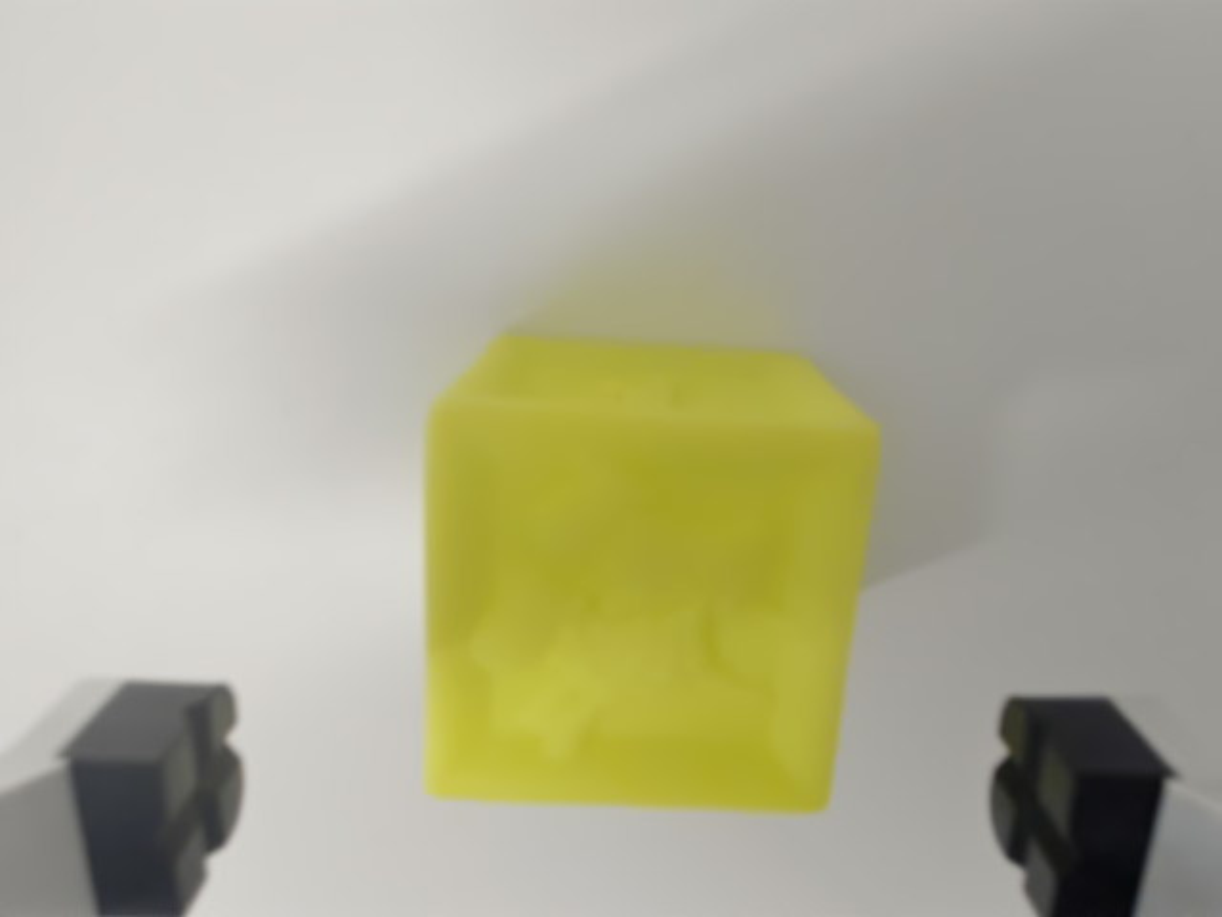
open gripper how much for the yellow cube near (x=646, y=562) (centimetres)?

roughly 5.4 cm

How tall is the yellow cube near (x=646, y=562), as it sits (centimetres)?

It stands 5.7 cm high.

